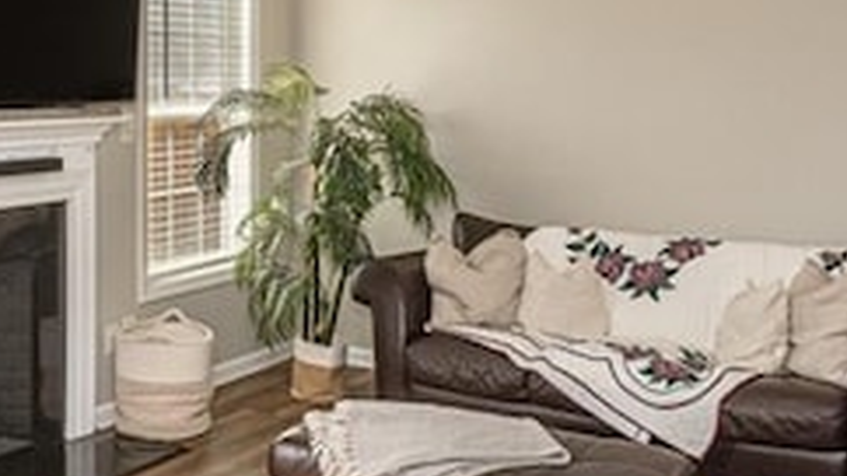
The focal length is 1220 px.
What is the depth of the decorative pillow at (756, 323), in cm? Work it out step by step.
Endpoints: (759, 283), (759, 374)
Physical span ≈ 33.6 cm
Span in the image = 374 − 283 = 91 px
Distance from the camera = focal length × physical span ÷ span in the image = 1220 × 33.6 ÷ 91 = 450.5 cm
